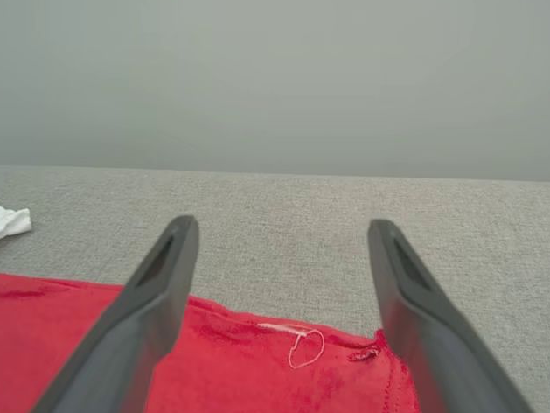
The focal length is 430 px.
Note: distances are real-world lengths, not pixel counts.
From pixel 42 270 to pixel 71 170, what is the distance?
0.15 metres

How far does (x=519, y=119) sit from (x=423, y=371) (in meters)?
0.53

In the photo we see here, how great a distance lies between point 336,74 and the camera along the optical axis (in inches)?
20.46

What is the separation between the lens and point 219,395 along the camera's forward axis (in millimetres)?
207

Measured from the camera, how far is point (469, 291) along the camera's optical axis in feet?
0.85

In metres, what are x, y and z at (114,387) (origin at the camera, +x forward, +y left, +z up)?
(0.069, 0.026, -0.029)

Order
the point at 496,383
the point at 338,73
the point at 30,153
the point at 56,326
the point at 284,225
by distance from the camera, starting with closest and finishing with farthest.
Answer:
1. the point at 496,383
2. the point at 56,326
3. the point at 284,225
4. the point at 338,73
5. the point at 30,153

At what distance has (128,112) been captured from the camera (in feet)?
2.01

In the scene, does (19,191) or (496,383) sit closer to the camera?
(496,383)

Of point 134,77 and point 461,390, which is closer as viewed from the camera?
point 461,390

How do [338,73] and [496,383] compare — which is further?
[338,73]

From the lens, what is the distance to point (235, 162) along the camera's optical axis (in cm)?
62.9

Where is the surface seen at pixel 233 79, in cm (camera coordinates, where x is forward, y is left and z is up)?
(54.8, 5.3, 16.4)

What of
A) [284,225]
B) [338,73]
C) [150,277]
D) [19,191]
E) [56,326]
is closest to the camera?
[150,277]

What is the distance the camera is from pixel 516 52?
46.7 cm

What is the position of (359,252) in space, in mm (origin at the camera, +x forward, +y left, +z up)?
(291, -57, -31)

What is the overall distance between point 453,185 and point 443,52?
7.60 inches

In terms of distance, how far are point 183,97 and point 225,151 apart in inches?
3.82

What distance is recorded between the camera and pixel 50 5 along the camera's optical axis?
0.53 m

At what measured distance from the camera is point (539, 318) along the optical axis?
242 millimetres

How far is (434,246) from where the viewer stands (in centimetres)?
29.6

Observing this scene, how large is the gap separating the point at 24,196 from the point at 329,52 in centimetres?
35.8

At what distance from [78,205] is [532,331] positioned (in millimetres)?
329
